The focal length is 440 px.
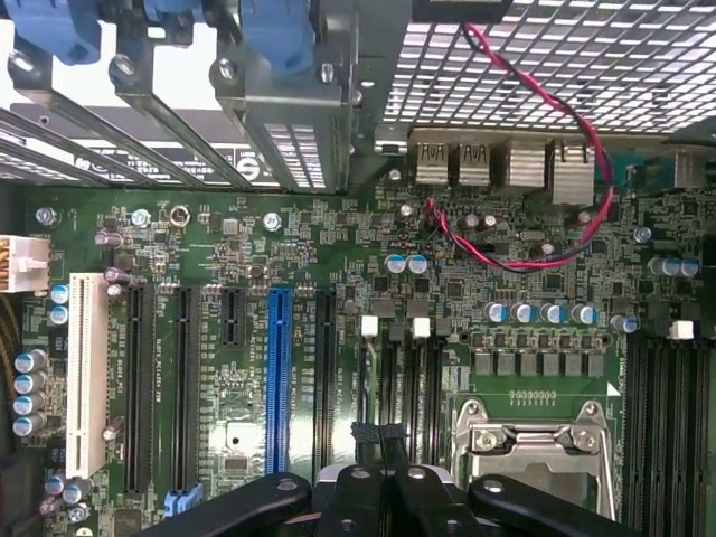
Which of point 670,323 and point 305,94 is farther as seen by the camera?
point 670,323

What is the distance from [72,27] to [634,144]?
193 millimetres

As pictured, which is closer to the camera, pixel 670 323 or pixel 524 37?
pixel 524 37

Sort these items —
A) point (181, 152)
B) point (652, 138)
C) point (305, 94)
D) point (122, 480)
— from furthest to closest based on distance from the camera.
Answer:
point (122, 480), point (652, 138), point (181, 152), point (305, 94)

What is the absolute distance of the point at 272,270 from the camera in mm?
201

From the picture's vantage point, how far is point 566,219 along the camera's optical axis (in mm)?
204

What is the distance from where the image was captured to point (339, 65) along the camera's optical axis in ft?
0.299

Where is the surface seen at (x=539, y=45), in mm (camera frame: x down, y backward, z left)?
(-55, -104, -44)

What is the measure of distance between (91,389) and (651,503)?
0.853 ft

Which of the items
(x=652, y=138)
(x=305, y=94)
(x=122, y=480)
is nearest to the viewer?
(x=305, y=94)

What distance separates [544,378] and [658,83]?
5.19 inches

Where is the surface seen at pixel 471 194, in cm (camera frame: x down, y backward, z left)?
(-3.7, -20.4, -5.3)

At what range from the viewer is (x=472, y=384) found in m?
0.204

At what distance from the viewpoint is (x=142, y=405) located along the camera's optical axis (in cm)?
19.7

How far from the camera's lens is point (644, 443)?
207 millimetres

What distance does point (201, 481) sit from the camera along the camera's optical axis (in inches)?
7.90

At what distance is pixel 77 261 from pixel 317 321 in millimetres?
112

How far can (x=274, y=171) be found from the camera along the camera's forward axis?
0.162 metres

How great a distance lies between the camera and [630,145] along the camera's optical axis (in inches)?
7.08

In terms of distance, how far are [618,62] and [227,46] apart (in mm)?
97

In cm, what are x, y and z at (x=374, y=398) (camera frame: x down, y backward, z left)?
(5.7, -20.2, -0.8)

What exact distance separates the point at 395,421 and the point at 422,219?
93 mm
